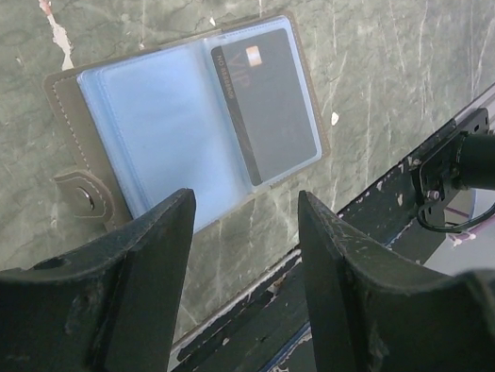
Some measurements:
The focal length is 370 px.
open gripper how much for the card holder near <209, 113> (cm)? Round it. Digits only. 10
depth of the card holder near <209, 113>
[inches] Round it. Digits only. 8
